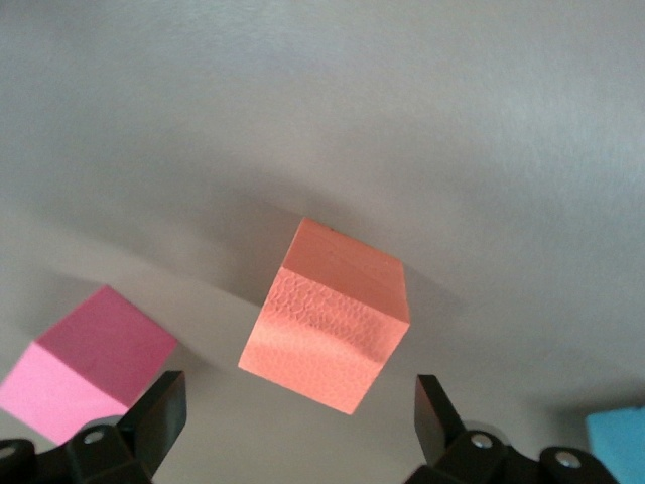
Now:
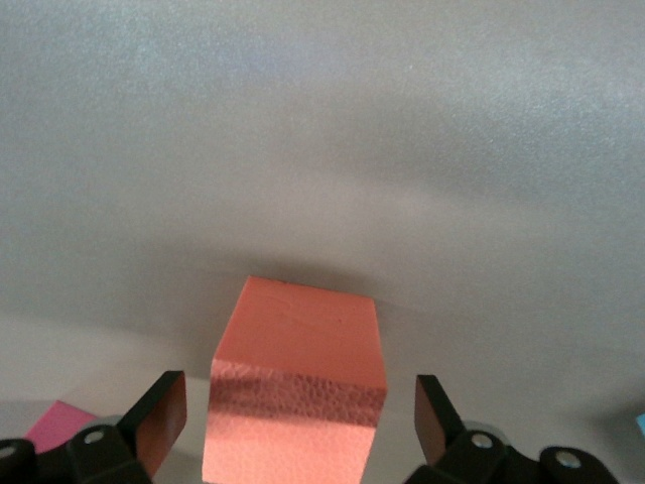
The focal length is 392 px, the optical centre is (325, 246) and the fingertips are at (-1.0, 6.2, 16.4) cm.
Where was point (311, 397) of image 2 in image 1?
[347, 316]
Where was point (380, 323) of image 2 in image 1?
[406, 281]
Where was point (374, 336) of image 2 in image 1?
[401, 288]
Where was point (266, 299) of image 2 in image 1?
[318, 238]
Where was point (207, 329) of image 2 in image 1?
[254, 253]
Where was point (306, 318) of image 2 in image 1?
[350, 260]
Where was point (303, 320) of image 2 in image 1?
[347, 261]
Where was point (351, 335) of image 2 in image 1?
[384, 282]
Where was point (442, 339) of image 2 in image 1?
[449, 310]
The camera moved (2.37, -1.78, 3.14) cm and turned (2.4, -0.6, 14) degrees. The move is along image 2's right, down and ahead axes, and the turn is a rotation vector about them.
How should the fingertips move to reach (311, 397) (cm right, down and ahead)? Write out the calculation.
Same point in image 1: (347, 316)
Lens distortion: small
Without the rotation = (347, 316) rotated by (-2.4, 0.6, -14) degrees = (370, 325)
Disparity in y = 325 − 397 = -72 px
Pixels from centre = 325 − 246 = 79 px
Depth = (focal length × move down − pixels from centre × move ahead) / disparity = (392 × (-1.78) − 79 × 3.14) / (-72) = (-697.76 − 248.06) / (-72) = -945.82 / (-72) = 13.1 cm
Right of the camera = (x − centre x) × depth / focal length = (311 − 325) × 13.1 / 392 = -0.5 cm
Down from the camera = (y − centre y) × depth / focal length = (397 − 246) × 13.1 / 392 = 5.0 cm
From the fingertips = (right, down, depth) − fingertips = (-0.5, 5.0, 13.1) − (-1.0, 6.2, 16.4) = (0.5, -1.2, -3.3) cm
Would closing now pinch that exact spot? maybe
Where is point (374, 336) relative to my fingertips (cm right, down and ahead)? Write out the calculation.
Same point in image 1: (401, 288)
Lens distortion: small
Without the rotation = (401, 288) rotated by (-2.4, 0.6, -14) degrees = (416, 284)
Disparity in y = 284 − 336 = -52 px
Pixels from centre = 284 − 246 = 38 px
Depth = (focal length × move down − pixels from centre × move ahead) / disparity = (392 × (-1.78) − 38 × 3.14) / (-52) = (-697.76 − 119.32) / (-52) = -817.08 / (-52) = 15.7 cm
Right of the camera = (x − centre x) × depth / focal length = (374 − 325) × 15.7 / 392 = 2.0 cm
Down from the camera = (y − centre y) × depth / focal length = (336 − 246) × 15.7 / 392 = 3.6 cm
From the fingertips = (right, down, depth) − fingertips = (2.0, 3.6, 15.7) − (-1.0, 6.2, 16.4) = (3.0, -2.6, -0.7) cm
Would closing now pinch that exact spot? no
